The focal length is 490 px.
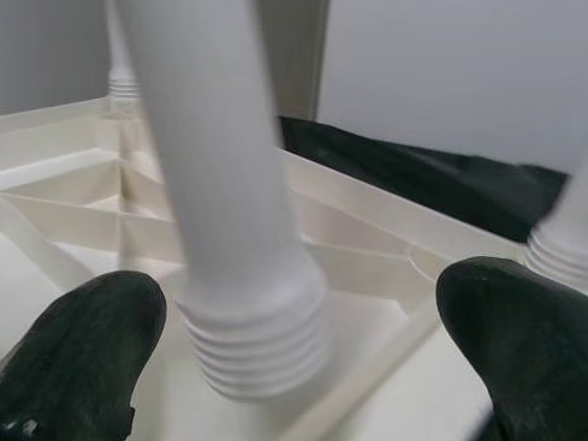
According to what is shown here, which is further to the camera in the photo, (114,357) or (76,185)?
(76,185)

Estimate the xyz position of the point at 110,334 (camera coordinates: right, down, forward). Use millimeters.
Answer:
(-28, 18, 73)

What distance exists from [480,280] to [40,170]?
0.406 m

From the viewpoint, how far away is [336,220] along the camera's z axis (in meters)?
0.351

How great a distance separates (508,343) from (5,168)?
42.7cm

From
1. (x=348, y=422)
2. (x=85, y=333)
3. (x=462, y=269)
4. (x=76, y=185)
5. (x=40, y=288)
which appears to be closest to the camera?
(x=85, y=333)

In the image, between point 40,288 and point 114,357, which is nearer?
point 114,357

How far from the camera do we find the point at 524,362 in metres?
0.075

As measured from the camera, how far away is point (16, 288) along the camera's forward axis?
0.811 feet

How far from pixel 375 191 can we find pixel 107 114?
0.286m

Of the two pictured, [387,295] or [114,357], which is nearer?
[114,357]

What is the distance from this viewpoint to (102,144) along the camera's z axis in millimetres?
462

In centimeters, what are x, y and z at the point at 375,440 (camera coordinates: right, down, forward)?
(2.9, 7.9, 17.5)

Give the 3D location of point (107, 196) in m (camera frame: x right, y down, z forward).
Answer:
(-0.149, -0.019, 0.379)

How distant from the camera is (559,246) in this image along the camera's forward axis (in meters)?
0.269

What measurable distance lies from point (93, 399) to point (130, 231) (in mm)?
245

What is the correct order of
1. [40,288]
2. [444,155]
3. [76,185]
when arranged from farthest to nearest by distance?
[444,155] → [76,185] → [40,288]

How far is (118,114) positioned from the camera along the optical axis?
18.91 inches

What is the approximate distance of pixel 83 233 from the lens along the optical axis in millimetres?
297

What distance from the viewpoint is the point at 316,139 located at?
21.35 inches

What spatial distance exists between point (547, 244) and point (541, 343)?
0.737ft

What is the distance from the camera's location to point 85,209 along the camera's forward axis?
0.305m
